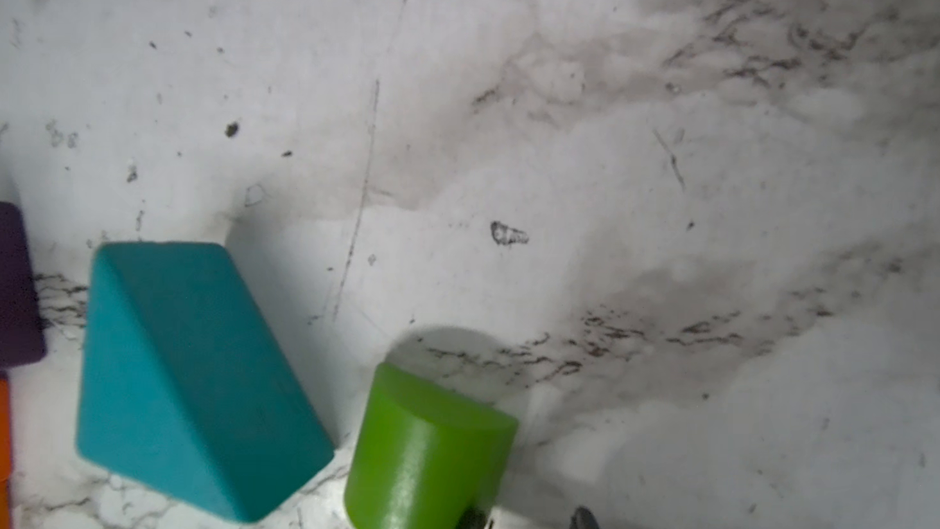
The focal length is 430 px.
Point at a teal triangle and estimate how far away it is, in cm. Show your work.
Pixel: (194, 419)
Edge pixels: (199, 507), (221, 246)
Size in the image = √((221 − 199)² + (507 − 246)²) = 262 px
Real size ≈ 5.5 cm
Distance from the camera = focal length × real size ÷ size in the image = 430 × 5.5 ÷ 262 = 9.0 cm
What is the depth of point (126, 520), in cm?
12.3
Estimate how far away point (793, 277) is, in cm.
8.9
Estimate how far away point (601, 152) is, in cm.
9.3
